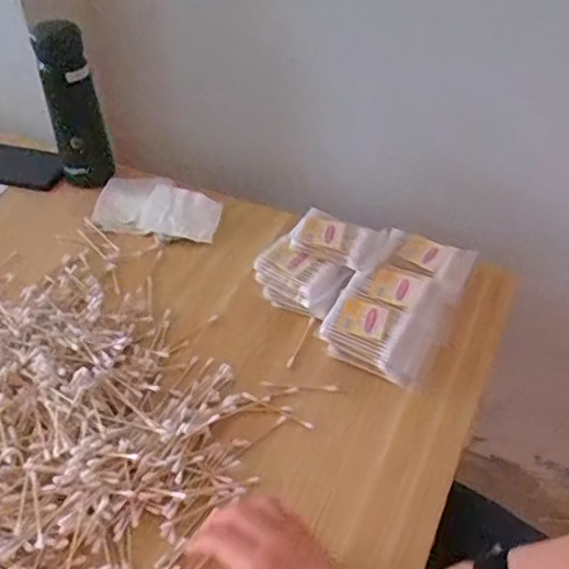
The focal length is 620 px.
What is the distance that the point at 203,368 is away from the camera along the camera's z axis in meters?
0.569

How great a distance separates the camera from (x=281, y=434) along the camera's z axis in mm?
519

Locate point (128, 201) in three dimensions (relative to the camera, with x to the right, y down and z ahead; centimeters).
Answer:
(-17.6, -9.4, 71.1)

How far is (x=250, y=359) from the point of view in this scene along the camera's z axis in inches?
22.99

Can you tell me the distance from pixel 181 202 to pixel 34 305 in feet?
0.625

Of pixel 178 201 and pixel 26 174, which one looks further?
pixel 26 174

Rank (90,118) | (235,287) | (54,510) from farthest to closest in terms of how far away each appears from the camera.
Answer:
1. (90,118)
2. (235,287)
3. (54,510)

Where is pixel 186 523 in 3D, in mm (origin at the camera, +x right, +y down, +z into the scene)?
(-73, 180, 462)

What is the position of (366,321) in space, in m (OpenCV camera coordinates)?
(0.071, 0.033, 0.538)

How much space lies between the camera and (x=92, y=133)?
0.714 m

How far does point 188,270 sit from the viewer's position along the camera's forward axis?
65.6 cm

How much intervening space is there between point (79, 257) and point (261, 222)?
0.650ft

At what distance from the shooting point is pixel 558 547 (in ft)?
1.108

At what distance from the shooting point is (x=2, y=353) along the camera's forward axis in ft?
1.764

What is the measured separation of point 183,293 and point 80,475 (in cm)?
22.3

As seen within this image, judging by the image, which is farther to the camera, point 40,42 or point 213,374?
point 40,42

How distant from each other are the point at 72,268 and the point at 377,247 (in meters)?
0.315

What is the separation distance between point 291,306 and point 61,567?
0.982 feet

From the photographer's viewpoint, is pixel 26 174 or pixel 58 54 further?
pixel 26 174

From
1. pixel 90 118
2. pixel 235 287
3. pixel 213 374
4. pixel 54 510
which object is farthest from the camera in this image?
pixel 90 118

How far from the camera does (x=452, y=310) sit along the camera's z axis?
1.905ft

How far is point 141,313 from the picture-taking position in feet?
2.018

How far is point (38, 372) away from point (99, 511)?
134 mm
